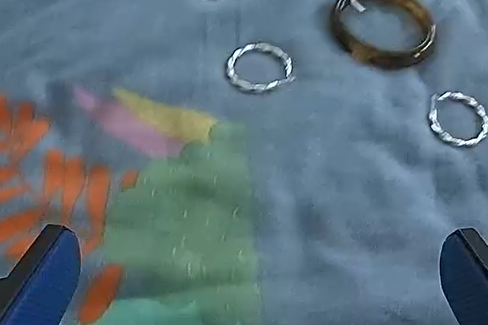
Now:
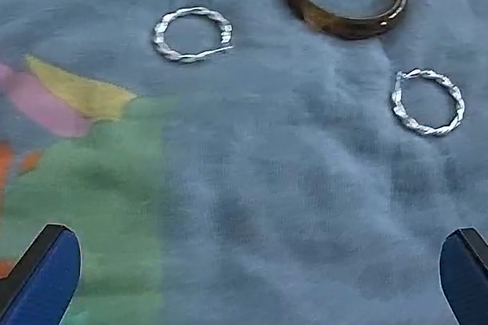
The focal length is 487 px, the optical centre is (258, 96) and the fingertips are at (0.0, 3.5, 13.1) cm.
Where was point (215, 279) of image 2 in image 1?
[301, 268]
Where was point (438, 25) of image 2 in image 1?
[462, 55]
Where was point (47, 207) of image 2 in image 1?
[150, 217]
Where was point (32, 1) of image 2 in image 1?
[109, 40]
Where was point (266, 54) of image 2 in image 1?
[323, 83]
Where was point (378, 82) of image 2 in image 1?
[417, 104]
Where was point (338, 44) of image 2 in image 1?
[382, 73]
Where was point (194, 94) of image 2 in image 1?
[268, 118]
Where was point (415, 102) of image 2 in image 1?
[448, 119]
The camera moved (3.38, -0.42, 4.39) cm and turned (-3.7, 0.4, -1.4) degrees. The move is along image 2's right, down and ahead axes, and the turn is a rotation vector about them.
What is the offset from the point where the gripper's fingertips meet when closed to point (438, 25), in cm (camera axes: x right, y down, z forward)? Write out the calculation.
In image 1: (462, 55)
Lens distortion: too large to triangulate
Depth ≈ 26.8 cm
Right of the camera ≈ 10.5 cm
Down from the camera ≈ -4.1 cm
From the fingertips = (right, down, depth) − fingertips = (10.5, -4.1, 26.8) − (0.0, 3.5, 13.1) = (10.5, -7.6, 13.7) cm
Would closing now pinch that exact spot? no
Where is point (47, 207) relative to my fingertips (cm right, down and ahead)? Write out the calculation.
In image 1: (150, 217)
Lens distortion: too large to triangulate
Depth ≈ 19.1 cm
Right of the camera ≈ -9.0 cm
Down from the camera ≈ 4.7 cm
From the fingertips = (right, down, depth) − fingertips = (-9.0, 4.7, 19.1) − (0.0, 3.5, 13.1) = (-9.0, 1.2, 6.0) cm
Would closing now pinch that exact spot? no
